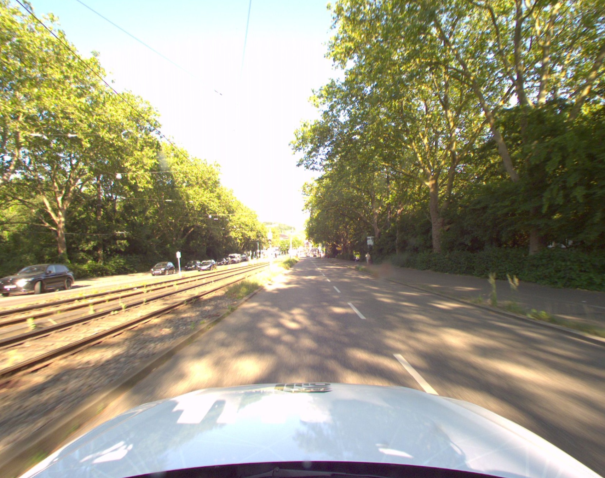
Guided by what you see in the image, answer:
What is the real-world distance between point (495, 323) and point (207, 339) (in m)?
6.34

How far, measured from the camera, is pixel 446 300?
11.8 metres

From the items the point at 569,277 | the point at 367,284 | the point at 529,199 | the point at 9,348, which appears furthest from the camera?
the point at 367,284

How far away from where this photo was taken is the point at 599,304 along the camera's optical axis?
896cm

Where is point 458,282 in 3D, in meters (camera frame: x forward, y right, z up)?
(16.80, 7.61, -2.10)

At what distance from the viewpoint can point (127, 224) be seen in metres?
40.0

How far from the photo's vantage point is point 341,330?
7.01m

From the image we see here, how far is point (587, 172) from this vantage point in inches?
429

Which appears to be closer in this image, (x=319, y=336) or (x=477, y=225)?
(x=319, y=336)

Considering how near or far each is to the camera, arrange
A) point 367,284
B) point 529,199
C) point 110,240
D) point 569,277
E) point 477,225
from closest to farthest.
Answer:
point 569,277 → point 529,199 → point 367,284 → point 477,225 → point 110,240

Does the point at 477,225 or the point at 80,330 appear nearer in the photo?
the point at 80,330

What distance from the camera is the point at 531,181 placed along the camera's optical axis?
13205 mm

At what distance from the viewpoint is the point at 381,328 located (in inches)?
285

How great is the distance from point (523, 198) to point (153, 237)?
158ft

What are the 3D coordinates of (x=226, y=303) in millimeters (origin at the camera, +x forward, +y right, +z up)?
(11115, -2490, -2071)

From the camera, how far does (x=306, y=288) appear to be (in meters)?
16.1

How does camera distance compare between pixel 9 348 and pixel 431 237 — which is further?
pixel 431 237

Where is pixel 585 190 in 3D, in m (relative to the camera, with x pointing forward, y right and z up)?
(11.32, 9.15, 1.53)

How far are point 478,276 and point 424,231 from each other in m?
9.34

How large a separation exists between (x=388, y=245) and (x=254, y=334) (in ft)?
114

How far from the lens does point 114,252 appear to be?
137 feet

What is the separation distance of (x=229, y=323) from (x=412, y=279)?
1427cm

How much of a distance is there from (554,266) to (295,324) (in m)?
11.1
